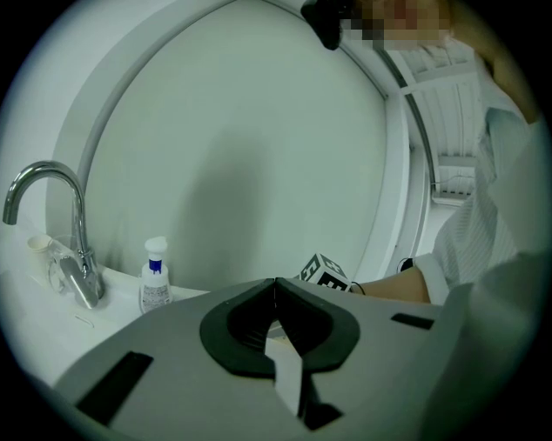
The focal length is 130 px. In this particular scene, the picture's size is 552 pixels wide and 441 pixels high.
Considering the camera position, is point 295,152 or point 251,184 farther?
point 295,152

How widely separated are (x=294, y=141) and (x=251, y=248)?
1.465ft

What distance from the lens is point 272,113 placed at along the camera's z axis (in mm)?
411

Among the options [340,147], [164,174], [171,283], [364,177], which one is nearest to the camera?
[164,174]

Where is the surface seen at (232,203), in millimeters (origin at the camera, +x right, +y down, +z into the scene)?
(-140, -57, 413)

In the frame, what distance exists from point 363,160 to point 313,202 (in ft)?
1.620

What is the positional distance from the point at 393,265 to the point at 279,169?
6.711ft

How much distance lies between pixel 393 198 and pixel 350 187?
447 millimetres

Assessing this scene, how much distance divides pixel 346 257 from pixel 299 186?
0.563m

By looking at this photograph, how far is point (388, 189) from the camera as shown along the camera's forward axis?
790 millimetres

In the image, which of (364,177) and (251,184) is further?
(364,177)

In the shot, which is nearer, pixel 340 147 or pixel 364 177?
pixel 340 147

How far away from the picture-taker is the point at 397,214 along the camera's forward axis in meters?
0.726

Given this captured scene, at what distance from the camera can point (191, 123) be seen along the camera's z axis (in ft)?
1.015

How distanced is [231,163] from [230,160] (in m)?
0.012

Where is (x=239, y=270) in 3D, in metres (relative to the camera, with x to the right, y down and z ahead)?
(-0.133, 0.188, 0.460)

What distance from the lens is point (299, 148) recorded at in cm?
48.2

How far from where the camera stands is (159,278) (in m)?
0.166

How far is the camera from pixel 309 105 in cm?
47.0

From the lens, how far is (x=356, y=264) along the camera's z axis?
0.841m

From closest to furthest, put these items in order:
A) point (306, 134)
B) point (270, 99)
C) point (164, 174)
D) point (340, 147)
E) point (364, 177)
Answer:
point (164, 174), point (270, 99), point (306, 134), point (340, 147), point (364, 177)

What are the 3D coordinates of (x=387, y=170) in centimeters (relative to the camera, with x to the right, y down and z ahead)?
(87.1, -39.4, 81.1)

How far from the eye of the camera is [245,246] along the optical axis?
456 millimetres
